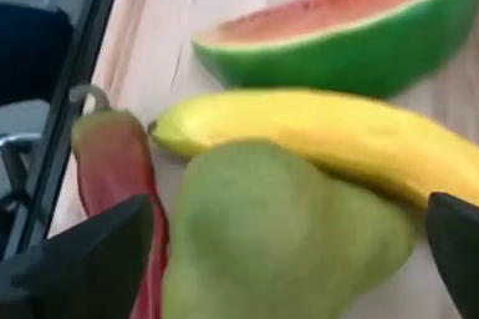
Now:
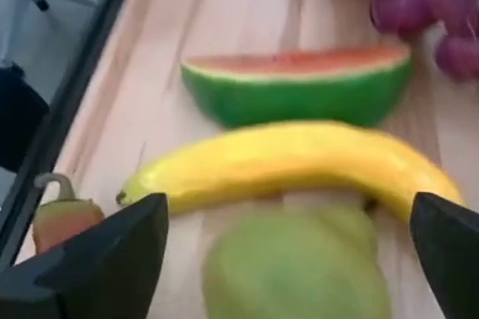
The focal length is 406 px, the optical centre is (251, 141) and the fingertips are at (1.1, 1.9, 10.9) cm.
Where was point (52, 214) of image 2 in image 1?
[91, 126]
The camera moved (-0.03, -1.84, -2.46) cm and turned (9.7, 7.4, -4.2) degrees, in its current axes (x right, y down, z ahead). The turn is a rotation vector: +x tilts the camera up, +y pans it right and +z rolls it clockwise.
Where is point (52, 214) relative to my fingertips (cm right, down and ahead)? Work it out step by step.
In image 1: (91, 126)
Lens distortion: small
Corrected for the turn = (91, 126) rotated by (-9.7, -7.4, 4.2) degrees = (25, 182)
Disparity in y = 182 - 214 = -32 px
Pixels from centre = 182 - 141 = 41 px
Depth = (focal length * move down - pixels from centre * move ahead) / disparity = (406 * (-1.84) - 41 * (-2.46)) / (-32) = (-747.04 - (-100.86)) / (-32) = -646.18 / (-32) = 20.2 cm
Right of the camera = (x - centre x) * depth / focal length = (52 - 251) * 20.2 / 406 = -9.9 cm
Down from the camera = (y - centre y) * depth / focal length = (214 - 141) * 20.2 / 406 = 3.6 cm
From the fingertips = (right, down, depth) - fingertips = (-9.9, 3.6, 20.2) - (1.1, 1.9, 10.9) = (-11.0, 1.7, 9.3) cm
Would closing now pinch that exact spot? no
